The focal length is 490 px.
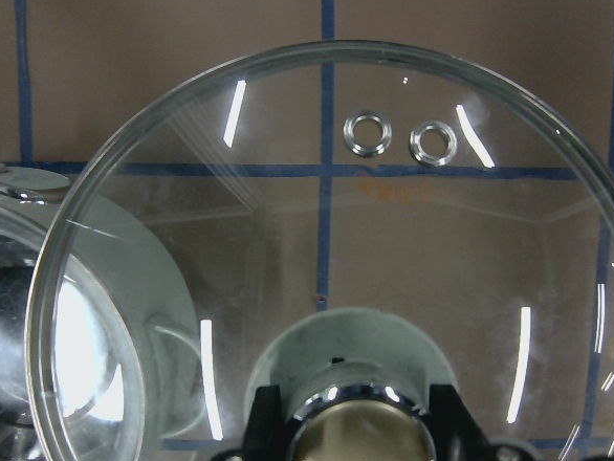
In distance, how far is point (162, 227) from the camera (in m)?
0.39

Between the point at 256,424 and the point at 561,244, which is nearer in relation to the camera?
the point at 256,424

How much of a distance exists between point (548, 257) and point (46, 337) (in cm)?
36.9

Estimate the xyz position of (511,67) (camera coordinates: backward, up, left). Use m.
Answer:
(-0.384, 0.129, -0.162)

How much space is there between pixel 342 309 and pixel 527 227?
11.71 inches

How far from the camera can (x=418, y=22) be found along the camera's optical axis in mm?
381

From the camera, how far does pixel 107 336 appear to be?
10.69 inches

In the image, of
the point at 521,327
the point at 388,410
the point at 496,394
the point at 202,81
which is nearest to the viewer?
the point at 388,410

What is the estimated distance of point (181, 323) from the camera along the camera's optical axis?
0.972 feet

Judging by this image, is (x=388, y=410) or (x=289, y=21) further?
(x=289, y=21)

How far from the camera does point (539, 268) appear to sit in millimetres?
403

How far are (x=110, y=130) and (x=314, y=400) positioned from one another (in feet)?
1.09

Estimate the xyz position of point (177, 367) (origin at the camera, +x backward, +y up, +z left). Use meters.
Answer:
(-0.306, -0.086, 0.081)

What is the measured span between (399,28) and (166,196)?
0.740 ft

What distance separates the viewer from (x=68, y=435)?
0.20m

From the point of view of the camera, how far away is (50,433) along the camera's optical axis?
0.634 ft

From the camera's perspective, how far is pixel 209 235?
15.55 inches

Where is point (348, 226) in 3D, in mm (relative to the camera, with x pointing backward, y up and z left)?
(-401, 3, -34)

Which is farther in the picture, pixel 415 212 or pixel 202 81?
pixel 415 212

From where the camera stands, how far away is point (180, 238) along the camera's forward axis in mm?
391

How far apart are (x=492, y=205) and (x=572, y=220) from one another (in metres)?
0.07

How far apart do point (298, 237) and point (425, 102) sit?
0.15 meters

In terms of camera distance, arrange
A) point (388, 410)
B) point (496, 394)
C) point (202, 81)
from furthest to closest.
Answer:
1. point (496, 394)
2. point (202, 81)
3. point (388, 410)
